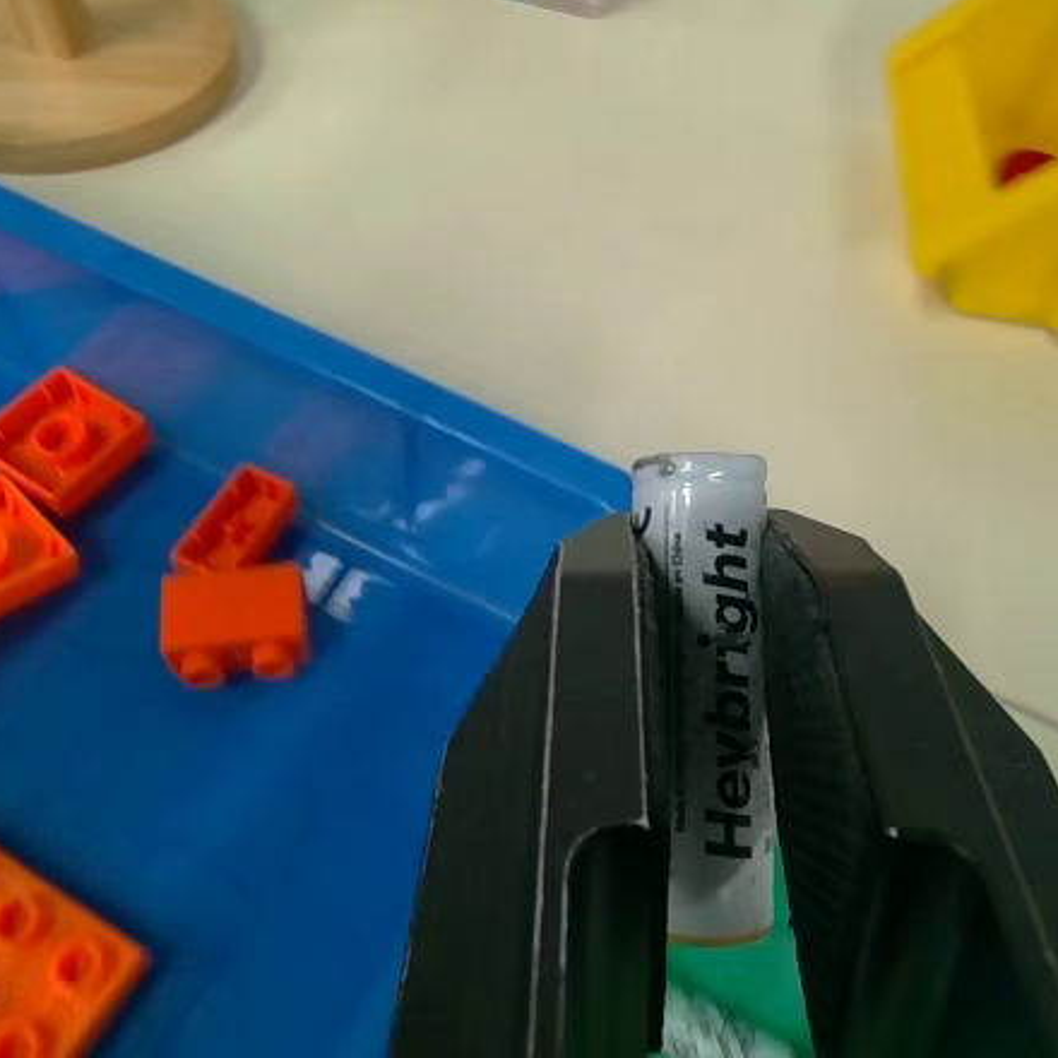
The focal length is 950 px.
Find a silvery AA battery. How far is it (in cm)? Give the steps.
Position in the image: (698, 503)
Endpoints: (698, 454), (709, 942)
Size in pixels = sqrt((709 - 698)^2 + (942 - 454)^2) = 488 px
True size: about 4.6 cm
Depth = focal length * true size / size in pixels = 950 * 4.6 / 488 = 9.0 cm
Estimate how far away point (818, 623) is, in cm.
7.3
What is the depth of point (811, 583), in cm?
7.8
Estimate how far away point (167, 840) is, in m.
0.189
